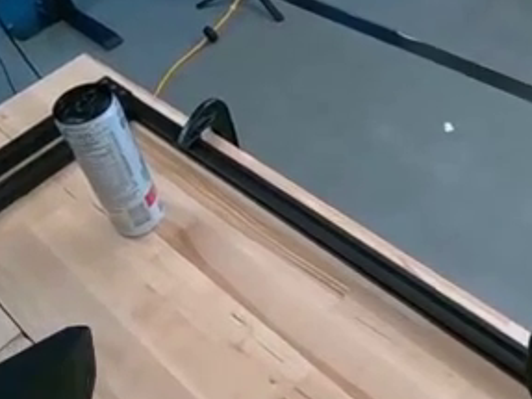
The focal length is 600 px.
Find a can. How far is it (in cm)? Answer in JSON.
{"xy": [86, 110], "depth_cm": 52.5}
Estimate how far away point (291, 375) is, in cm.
50.8
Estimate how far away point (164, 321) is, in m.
0.562
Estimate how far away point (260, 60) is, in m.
2.301
